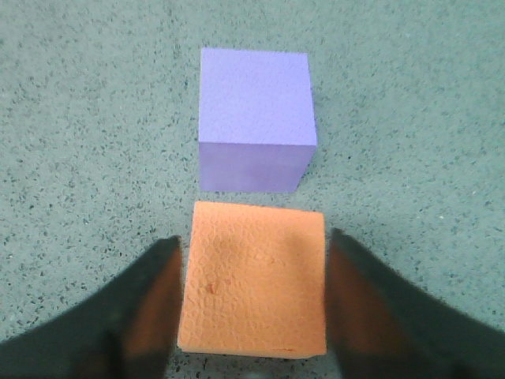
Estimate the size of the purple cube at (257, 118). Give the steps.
Real size ≈ 8.3 cm
Edges: (256, 191), (259, 52)
Size in the image = √((259 − 256)² + (191 − 52)²) = 139 px
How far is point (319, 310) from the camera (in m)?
0.157
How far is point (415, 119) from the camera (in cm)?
28.6
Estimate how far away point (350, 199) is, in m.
0.250
